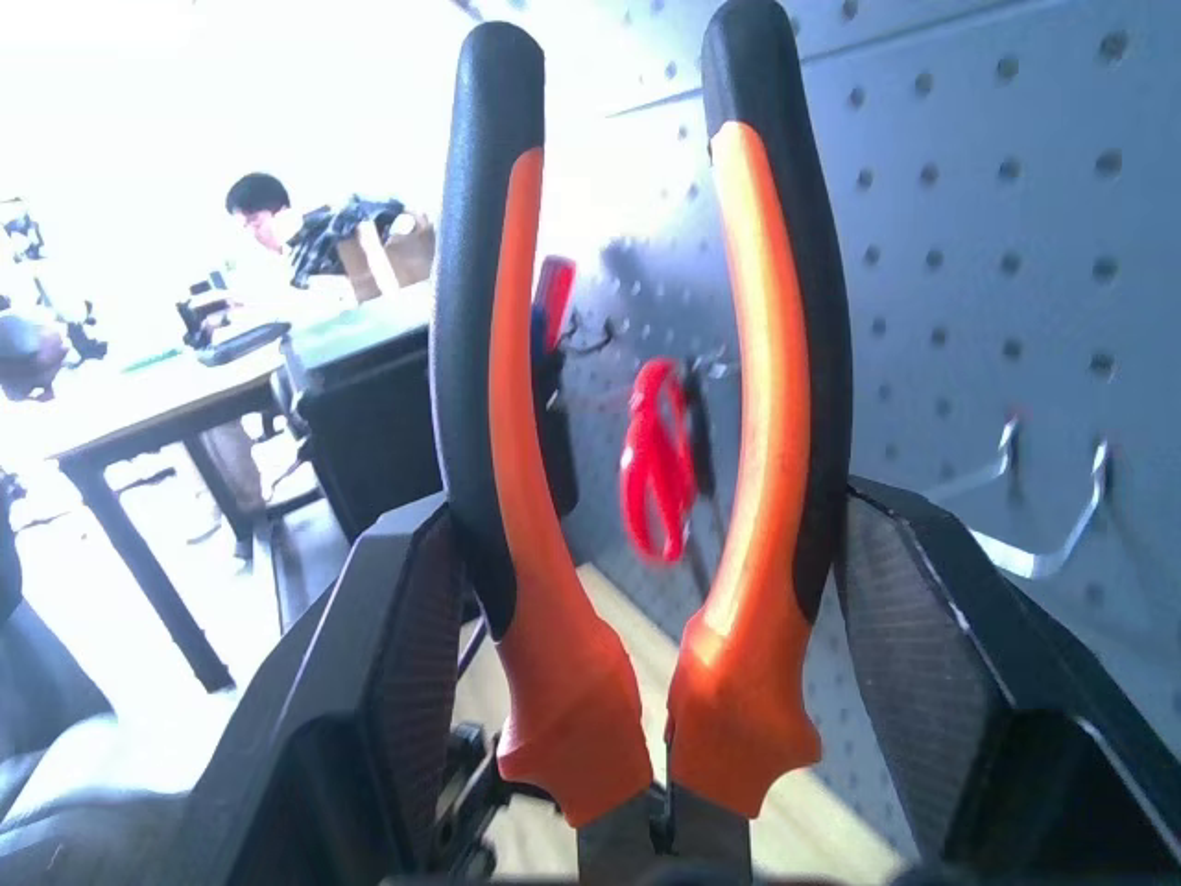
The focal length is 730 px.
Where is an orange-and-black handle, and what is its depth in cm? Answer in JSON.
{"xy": [572, 739], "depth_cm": 9.2}
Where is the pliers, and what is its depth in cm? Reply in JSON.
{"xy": [740, 728], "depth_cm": 9.0}
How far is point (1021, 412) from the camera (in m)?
0.249
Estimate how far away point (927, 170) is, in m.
0.244
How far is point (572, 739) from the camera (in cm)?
9.2
